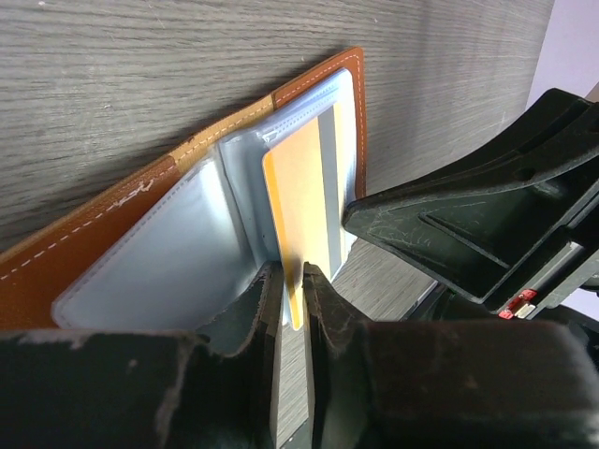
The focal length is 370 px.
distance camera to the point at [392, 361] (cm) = 3.3
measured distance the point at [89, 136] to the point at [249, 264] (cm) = 7.0
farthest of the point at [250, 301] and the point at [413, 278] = point at [413, 278]
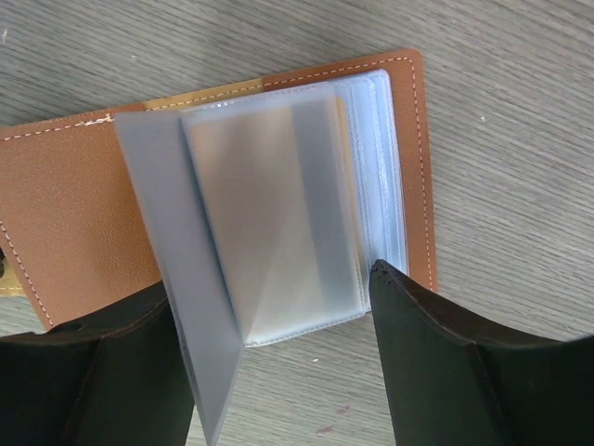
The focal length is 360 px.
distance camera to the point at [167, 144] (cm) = 11.1
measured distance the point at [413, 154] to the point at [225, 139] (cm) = 7.2
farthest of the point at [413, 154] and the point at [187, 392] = point at [413, 154]
